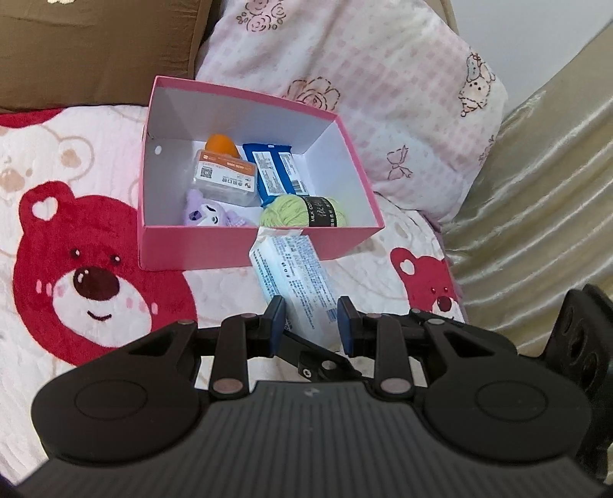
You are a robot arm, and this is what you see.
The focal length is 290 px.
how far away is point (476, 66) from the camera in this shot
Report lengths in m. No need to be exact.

0.43m

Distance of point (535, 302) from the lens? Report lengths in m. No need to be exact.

0.63m

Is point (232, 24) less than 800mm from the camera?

Yes

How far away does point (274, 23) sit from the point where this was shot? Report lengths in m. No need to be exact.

0.32m

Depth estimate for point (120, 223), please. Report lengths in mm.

289mm

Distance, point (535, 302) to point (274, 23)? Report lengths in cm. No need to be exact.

92cm

